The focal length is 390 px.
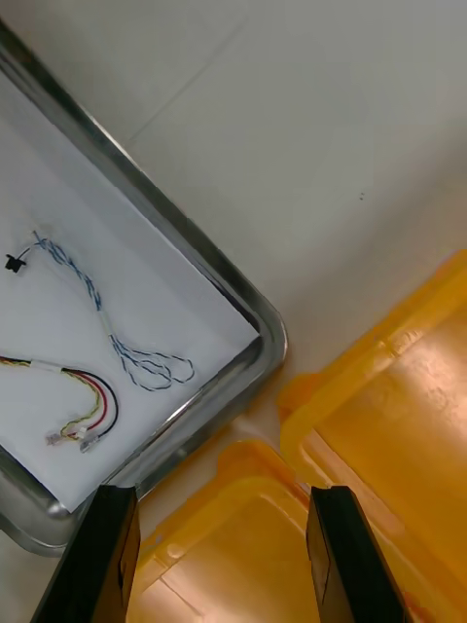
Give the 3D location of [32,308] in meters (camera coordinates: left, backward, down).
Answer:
(0.144, -0.287, -0.002)

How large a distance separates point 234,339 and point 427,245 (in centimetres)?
15.8

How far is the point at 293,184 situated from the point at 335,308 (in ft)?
0.315

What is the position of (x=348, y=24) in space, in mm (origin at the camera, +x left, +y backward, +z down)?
(-85, -260, -196)

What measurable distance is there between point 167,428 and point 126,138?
0.708 feet

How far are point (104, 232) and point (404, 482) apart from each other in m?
0.303

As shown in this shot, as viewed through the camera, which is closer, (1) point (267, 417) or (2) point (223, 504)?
(2) point (223, 504)

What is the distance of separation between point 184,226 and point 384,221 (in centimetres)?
14.7

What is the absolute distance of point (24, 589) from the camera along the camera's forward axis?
32.4cm

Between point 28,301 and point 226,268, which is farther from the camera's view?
point 28,301

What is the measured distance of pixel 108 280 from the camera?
11.15 inches

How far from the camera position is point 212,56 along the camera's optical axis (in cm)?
26.5

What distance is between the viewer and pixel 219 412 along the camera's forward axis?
27.1 centimetres

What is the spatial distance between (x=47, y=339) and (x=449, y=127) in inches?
13.06

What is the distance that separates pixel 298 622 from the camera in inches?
12.72

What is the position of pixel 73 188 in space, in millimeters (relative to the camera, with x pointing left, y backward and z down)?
(109, -275, -88)

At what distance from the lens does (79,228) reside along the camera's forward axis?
10.96 inches

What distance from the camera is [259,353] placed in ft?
0.894

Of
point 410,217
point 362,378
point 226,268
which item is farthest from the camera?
point 410,217

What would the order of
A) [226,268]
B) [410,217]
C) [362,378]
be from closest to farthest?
1. [362,378]
2. [226,268]
3. [410,217]

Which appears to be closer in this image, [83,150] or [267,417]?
[83,150]

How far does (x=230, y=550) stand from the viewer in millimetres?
315

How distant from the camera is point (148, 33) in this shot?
0.263 metres
